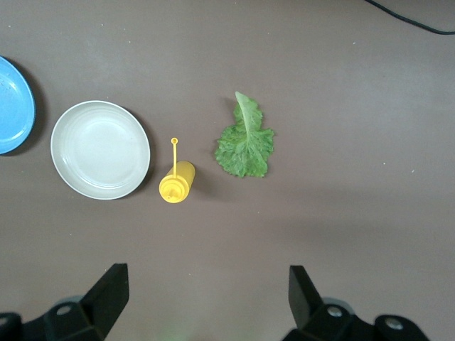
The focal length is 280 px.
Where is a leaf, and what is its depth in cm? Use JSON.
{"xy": [244, 150], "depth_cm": 55.0}
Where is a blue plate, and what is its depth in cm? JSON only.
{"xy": [16, 96], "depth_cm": 53.4}
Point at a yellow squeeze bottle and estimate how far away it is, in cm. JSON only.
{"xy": [175, 184], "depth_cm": 43.0}
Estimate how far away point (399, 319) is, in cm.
9.7
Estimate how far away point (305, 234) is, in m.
0.605
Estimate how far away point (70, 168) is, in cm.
56.4
